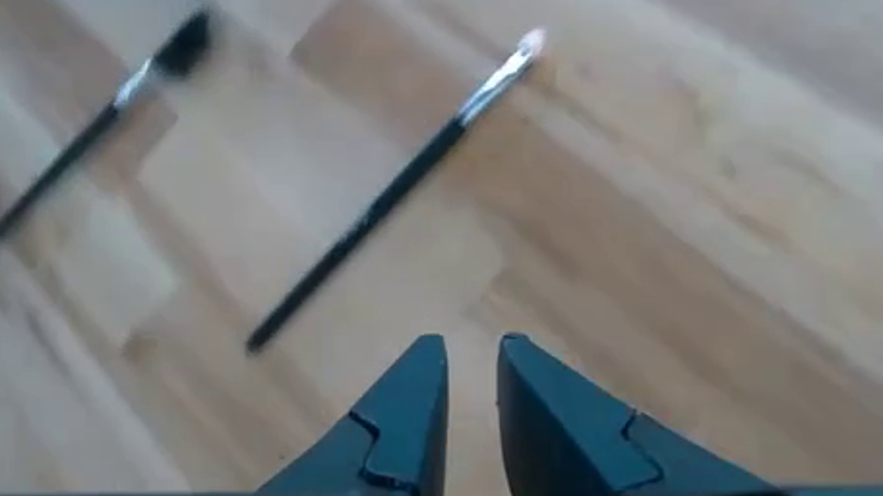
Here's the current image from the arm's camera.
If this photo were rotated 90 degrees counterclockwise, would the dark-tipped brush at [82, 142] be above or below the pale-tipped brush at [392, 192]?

below

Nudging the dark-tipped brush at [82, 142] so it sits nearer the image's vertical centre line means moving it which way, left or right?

right

